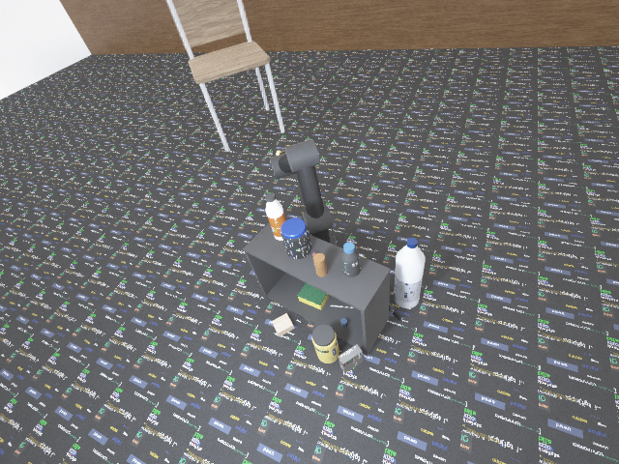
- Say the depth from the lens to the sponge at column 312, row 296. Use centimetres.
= 120.0
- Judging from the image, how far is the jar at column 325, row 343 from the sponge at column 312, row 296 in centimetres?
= 25.0
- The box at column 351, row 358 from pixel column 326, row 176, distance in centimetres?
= 102.6
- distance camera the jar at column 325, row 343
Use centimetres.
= 97.1
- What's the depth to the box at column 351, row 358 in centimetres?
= 99.1
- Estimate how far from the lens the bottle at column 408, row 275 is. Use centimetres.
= 101.7
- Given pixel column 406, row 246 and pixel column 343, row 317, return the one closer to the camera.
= pixel column 406, row 246
